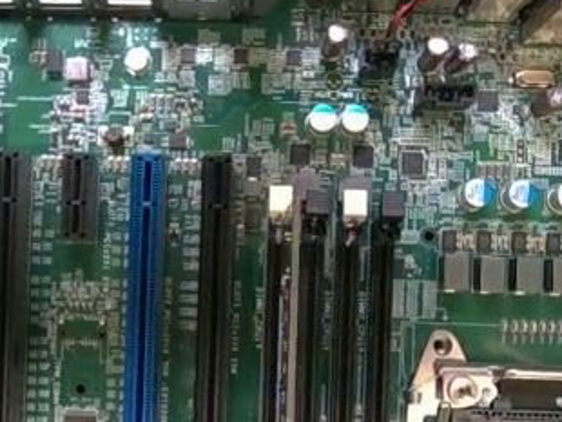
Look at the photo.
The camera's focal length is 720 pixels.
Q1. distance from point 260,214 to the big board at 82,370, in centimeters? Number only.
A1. 7

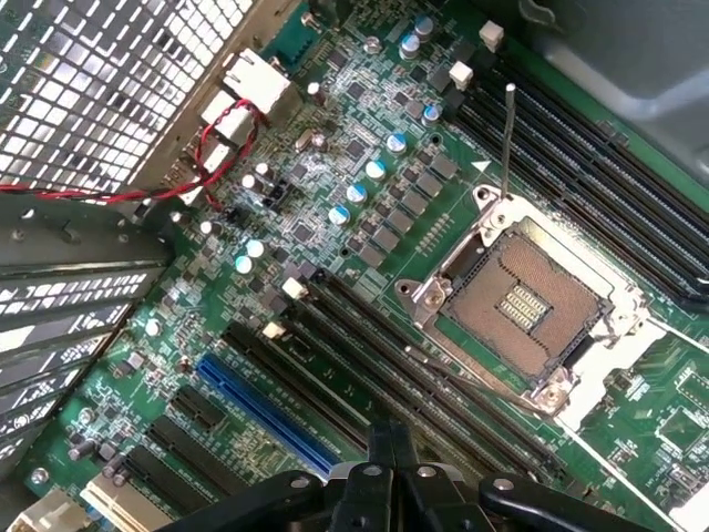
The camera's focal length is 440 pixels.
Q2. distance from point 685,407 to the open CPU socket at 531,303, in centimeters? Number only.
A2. 9

